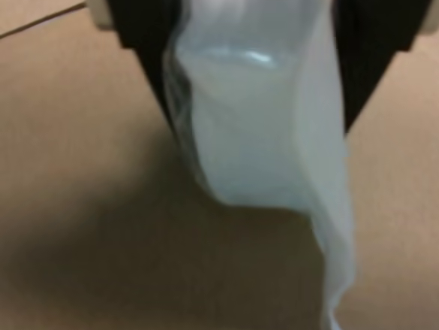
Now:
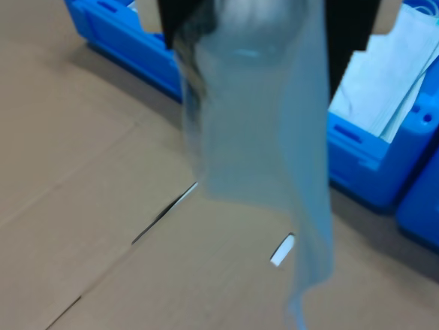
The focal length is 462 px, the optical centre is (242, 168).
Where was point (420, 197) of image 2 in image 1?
out of view
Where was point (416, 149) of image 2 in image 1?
out of view
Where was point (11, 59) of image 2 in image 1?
out of view
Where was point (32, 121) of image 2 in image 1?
out of view
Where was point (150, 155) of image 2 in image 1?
out of view
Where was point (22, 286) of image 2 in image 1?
out of view
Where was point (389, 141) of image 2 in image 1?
out of view
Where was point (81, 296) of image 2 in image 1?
out of view
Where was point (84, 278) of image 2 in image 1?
out of view
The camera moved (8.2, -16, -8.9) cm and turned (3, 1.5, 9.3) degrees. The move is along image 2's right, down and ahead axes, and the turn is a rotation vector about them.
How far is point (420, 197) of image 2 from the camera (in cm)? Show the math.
In image 1: out of view, so can't triangulate
Estimated depth ≈ 28.6 cm
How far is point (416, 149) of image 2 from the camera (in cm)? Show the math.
In image 1: out of view, so can't triangulate
Estimated depth ≈ 26.1 cm
